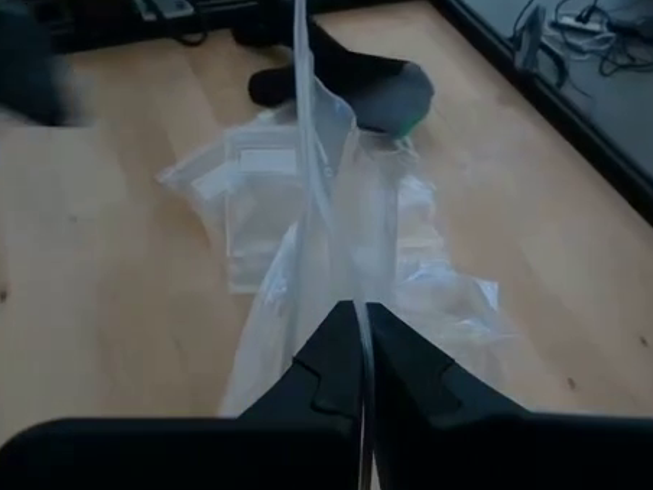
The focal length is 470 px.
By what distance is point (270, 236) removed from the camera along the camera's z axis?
34.0 cm

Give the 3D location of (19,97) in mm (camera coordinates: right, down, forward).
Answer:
(-62, -30, 92)

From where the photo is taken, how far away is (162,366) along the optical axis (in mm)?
278

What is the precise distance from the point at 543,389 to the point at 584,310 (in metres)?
0.08

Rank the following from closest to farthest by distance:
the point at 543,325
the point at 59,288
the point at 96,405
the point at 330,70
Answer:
the point at 96,405 < the point at 59,288 < the point at 543,325 < the point at 330,70

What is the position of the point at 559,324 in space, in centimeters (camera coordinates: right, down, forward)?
(16.3, 5.5, 33.3)

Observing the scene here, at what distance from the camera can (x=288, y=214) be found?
1.156 feet

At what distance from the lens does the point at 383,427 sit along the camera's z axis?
81 millimetres

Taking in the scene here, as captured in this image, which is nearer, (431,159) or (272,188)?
(272,188)

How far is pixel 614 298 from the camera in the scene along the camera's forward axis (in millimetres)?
353

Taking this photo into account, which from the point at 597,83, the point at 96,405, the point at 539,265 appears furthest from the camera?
the point at 597,83

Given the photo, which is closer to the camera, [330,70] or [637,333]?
[637,333]

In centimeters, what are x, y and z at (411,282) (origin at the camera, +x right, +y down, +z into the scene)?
(5.9, 2.6, 33.4)

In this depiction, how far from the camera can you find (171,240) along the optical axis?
327 millimetres

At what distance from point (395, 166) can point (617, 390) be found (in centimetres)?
22.4

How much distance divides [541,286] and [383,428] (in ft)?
1.01

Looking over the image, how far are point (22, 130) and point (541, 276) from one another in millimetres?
419

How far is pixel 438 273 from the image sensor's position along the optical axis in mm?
343

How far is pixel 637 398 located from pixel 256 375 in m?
0.25

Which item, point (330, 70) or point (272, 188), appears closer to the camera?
point (272, 188)

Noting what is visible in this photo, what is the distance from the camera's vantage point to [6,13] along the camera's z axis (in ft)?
0.40

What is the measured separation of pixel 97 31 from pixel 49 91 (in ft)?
1.31

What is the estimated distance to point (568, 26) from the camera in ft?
6.52
